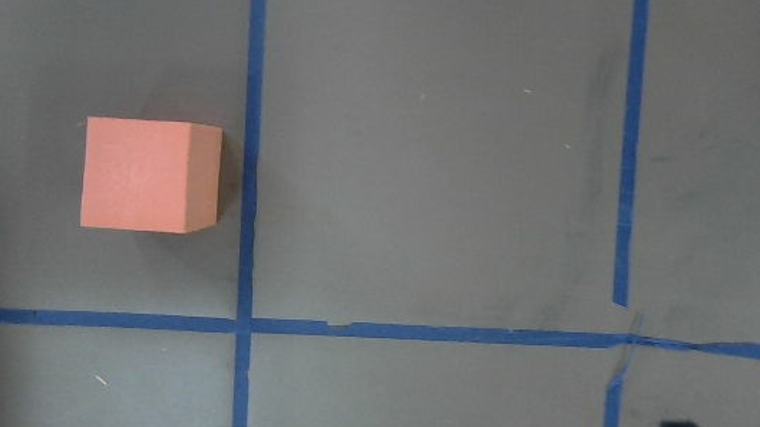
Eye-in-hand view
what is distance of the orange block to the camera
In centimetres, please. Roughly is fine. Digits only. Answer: 37
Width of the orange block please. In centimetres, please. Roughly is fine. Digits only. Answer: 8
